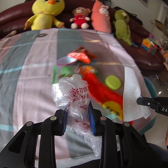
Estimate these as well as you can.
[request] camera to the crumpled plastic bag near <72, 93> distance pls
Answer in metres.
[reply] about 0.097 metres
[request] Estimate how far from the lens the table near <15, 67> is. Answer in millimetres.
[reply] about 214 millimetres
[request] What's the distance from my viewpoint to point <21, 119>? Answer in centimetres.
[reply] about 13.5 centimetres
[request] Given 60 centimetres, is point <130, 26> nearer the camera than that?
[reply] no
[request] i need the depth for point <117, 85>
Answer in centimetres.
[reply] about 25.7 centimetres
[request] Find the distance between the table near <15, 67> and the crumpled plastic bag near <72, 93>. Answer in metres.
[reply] about 0.281 metres
